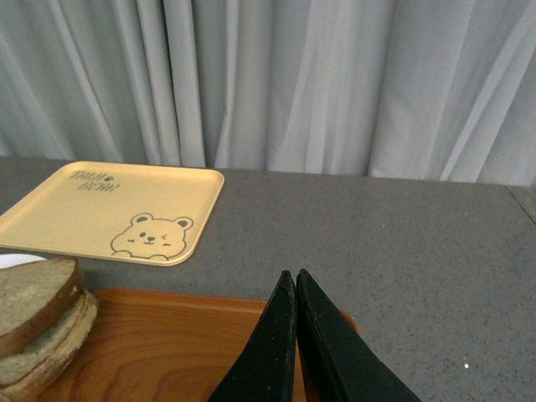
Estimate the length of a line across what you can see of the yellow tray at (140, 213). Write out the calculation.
Real size ≈ 31.2 cm
Opposite edges: (14, 205), (207, 219)
Size in pixels = sqrt((207 - 14)^2 + (219 - 205)^2) = 194 px
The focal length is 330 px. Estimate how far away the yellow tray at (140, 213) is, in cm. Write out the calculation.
Depth = focal length * real size / size in pixels = 330 * 31.2 / 194 = 53.1 cm
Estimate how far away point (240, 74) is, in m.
0.522
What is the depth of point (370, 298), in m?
0.385
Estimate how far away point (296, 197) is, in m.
0.553
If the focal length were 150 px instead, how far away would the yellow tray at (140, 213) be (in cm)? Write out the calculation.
Depth = focal length * real size / size in pixels = 150 * 31.2 / 194 = 24.1 cm
